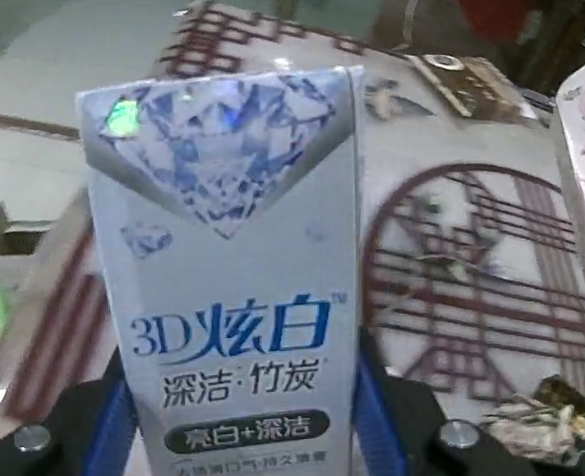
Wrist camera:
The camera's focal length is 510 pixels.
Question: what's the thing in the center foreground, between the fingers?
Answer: It's a light blue and white box with a diamond graphic and Chinese text, labelled 3D炫白.

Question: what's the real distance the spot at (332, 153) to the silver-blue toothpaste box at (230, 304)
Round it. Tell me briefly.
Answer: Approximately 0.03 meters.

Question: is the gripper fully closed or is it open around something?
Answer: It's not fully closed; the fingers are apart, on either side of a box.

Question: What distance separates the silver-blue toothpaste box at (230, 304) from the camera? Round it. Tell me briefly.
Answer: About 0.09 meters from the camera.

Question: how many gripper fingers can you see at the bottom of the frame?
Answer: Two gripper fingers are visible, one on each side.

